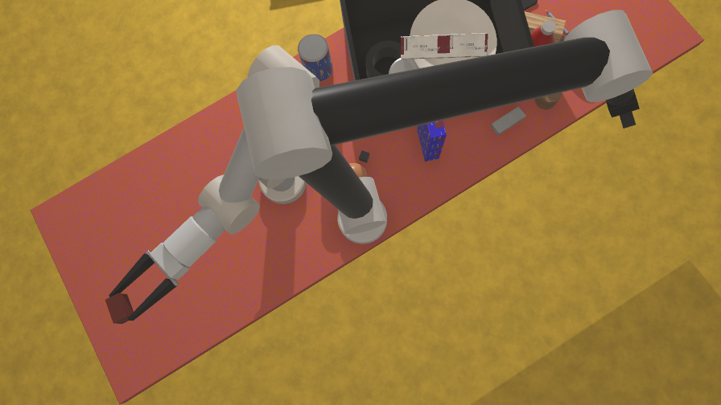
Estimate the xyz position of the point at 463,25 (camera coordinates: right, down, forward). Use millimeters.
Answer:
(250, -432, 1213)

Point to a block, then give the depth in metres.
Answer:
[119, 308], 0.986 metres

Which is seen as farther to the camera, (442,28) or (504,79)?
(442,28)

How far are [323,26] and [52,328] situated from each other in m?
1.744

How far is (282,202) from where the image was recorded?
1.207 m

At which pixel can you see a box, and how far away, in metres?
[444, 46], 1.121 metres

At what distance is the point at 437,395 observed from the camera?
1.917m

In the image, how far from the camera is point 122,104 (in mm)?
2270

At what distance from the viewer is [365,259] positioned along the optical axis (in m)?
2.049

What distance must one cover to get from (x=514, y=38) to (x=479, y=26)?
0.089 m

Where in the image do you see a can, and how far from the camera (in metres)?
(315,55), 1.186 metres

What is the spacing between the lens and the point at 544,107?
1.229 m

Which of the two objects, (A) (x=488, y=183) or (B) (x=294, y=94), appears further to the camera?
(A) (x=488, y=183)

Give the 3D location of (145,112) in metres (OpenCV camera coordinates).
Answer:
(-0.974, -0.410, 2.255)

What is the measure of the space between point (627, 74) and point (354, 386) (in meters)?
1.598

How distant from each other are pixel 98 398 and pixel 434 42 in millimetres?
1874

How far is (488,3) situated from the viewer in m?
1.311

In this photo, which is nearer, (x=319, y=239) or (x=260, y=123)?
(x=260, y=123)

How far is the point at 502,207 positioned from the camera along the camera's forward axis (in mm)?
2067

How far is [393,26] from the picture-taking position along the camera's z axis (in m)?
1.311
